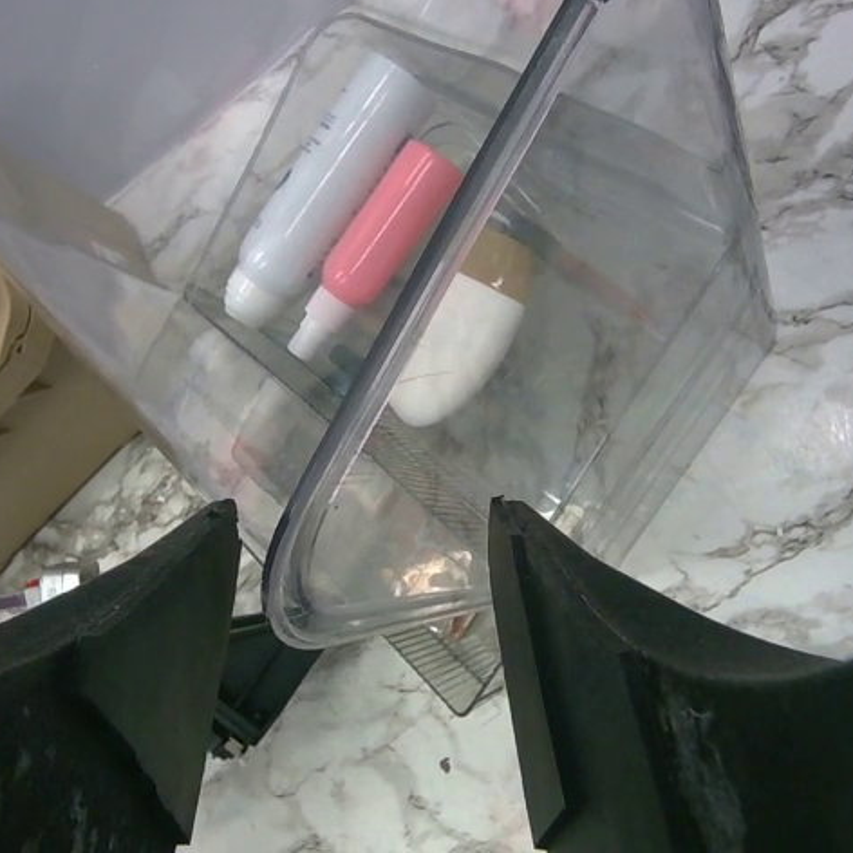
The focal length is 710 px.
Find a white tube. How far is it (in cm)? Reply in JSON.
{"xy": [382, 103], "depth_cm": 34.3}
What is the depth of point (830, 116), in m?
0.384
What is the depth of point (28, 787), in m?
0.063
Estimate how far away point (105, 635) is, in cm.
8.0
